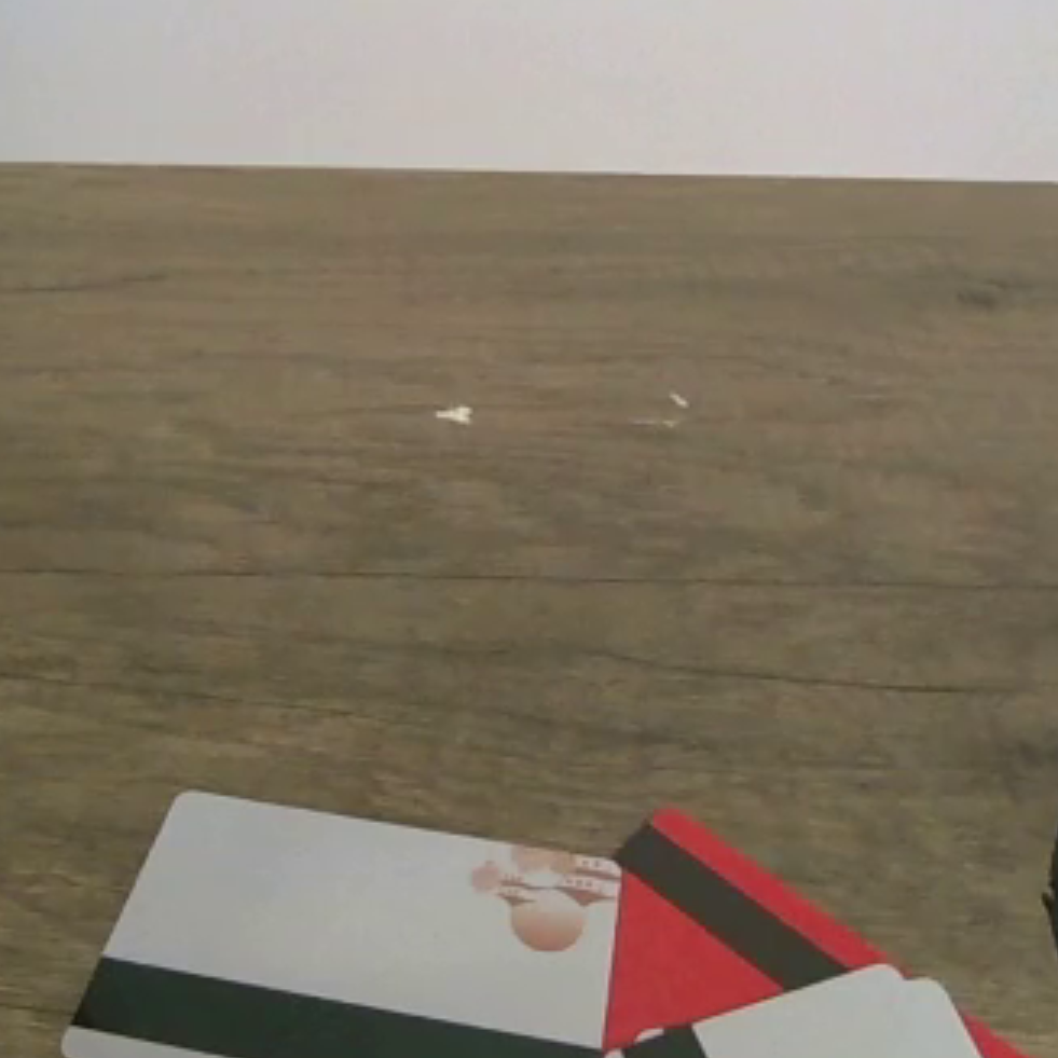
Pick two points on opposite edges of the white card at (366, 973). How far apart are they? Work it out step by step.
Physical size: about 8.6 cm
Edges: (115, 930), (603, 1014)
Size in the image = sqrt((603 - 115)^2 + (1014 - 930)^2) = 495 px
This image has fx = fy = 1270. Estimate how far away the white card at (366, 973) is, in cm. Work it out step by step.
Depth = focal length * physical size / size in the image = 1270 * 8.6 / 495 = 22.1 cm
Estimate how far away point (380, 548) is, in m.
0.31
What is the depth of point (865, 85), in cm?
46.8
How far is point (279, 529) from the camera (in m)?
0.32
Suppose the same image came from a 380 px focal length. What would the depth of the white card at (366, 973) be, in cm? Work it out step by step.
Depth = focal length * physical size / size in the image = 380 * 8.6 / 495 = 6.6 cm
